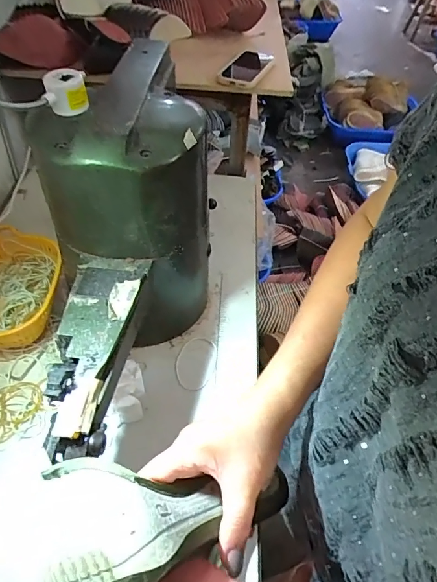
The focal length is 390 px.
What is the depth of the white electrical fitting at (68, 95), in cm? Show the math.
Edge pixels: (66, 68), (66, 117)
Real span ≈ 5.2 cm
Span in pixels = 117 - 68 = 49 px
Distance from the camera = focal length · real span / span in pixels = 390 · 5.2 / 49 = 41.4 cm
